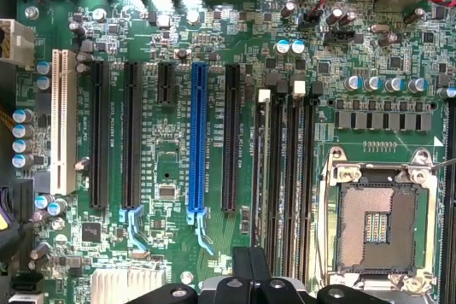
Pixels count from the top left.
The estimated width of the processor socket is 7.8 cm.
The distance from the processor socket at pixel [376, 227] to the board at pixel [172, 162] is 13.9 cm.
